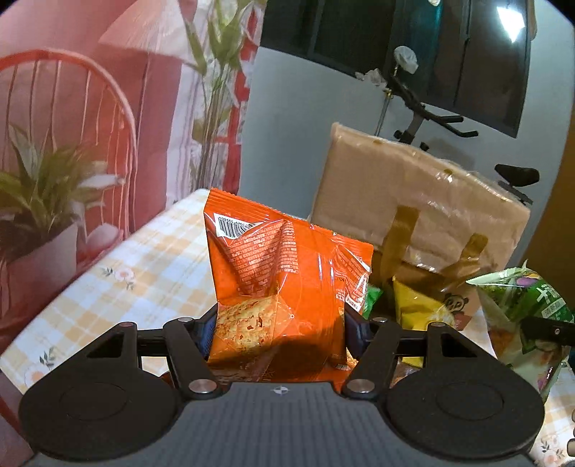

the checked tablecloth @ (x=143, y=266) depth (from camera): 354 mm
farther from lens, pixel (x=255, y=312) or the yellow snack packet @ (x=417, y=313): the yellow snack packet @ (x=417, y=313)
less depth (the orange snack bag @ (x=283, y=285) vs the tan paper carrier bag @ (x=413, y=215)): the orange snack bag
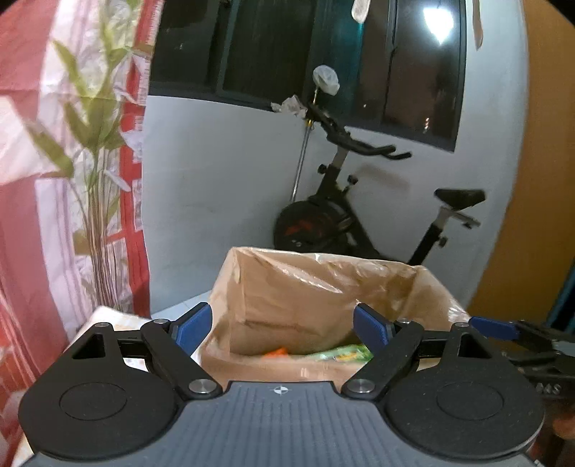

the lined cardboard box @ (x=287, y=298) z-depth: 378 mm
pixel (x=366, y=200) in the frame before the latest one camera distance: 301 mm
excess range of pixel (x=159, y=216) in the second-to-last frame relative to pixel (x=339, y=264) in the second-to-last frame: 347 mm
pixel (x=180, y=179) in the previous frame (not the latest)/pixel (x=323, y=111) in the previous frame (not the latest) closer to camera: pixel (x=180, y=179) in the previous frame (not the latest)
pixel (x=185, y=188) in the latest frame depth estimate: 1101 mm
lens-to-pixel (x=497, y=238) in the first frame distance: 269 mm
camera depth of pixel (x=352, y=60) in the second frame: 1485 mm
